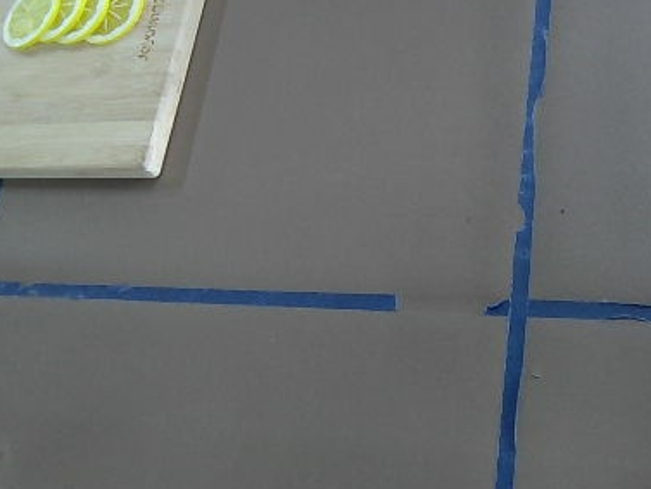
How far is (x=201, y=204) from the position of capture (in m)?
0.544

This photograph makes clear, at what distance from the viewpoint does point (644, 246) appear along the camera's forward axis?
1.379 ft

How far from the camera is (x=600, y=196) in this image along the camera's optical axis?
1.442ft

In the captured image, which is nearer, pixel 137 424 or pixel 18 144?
pixel 137 424

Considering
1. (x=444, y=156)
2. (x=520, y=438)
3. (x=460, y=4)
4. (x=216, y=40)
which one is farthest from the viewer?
(x=216, y=40)

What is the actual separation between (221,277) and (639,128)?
0.271 metres

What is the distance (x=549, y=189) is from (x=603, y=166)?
0.108 ft

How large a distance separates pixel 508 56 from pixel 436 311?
0.558ft

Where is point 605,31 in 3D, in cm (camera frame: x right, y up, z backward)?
(17.1, 13.0, -47.3)

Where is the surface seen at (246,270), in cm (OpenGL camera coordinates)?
(-5.0, -1.6, -51.3)

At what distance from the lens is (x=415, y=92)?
1.674 feet

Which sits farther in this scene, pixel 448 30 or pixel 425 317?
pixel 448 30

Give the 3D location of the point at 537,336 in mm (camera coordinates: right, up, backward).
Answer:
(116, -50, -427)

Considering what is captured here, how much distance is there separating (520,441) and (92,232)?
32.6 cm

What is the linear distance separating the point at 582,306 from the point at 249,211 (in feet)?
0.730

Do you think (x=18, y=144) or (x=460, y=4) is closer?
(x=460, y=4)

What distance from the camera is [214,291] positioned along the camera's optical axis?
0.517 m

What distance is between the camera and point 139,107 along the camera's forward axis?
1.875 feet

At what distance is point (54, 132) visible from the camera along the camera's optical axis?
59.5cm

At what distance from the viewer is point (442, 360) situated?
1.455ft

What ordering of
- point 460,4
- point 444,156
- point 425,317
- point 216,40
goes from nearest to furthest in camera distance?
point 425,317
point 444,156
point 460,4
point 216,40

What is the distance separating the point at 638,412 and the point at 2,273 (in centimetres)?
43.6

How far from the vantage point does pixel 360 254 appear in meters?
0.486
